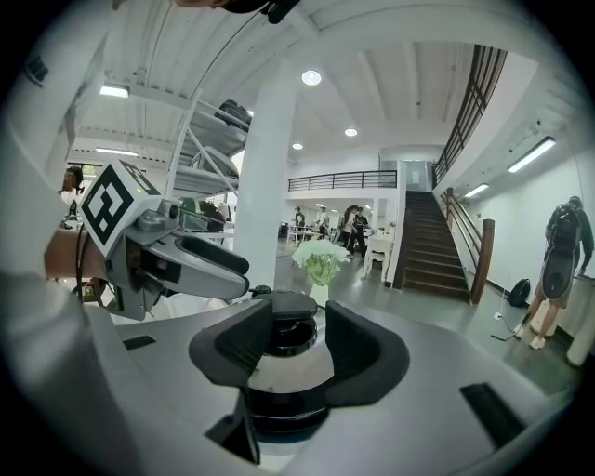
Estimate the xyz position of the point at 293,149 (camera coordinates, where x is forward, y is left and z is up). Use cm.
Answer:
(740.7, 34.5, 481.7)

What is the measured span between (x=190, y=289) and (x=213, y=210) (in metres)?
1.073

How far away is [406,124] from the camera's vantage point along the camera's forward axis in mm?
4334

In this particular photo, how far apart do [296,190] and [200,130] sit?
7.284m

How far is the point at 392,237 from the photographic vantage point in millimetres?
2185

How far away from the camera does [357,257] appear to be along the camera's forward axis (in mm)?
4148

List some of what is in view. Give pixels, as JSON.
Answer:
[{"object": "lid", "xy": [278, 369]}]

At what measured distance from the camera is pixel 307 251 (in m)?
0.409

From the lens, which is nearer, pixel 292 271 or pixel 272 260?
pixel 272 260

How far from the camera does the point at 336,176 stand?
6.803 m

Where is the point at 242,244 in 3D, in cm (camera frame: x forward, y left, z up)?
(90.2, 38.2, -7.4)

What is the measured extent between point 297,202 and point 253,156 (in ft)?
23.434

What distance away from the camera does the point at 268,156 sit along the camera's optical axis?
2.980 feet

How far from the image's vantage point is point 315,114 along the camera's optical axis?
16.992 ft

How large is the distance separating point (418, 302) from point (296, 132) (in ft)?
26.179

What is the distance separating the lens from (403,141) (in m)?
4.722

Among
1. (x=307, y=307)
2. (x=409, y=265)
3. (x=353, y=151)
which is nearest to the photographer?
(x=307, y=307)

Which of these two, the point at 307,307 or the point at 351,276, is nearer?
the point at 307,307
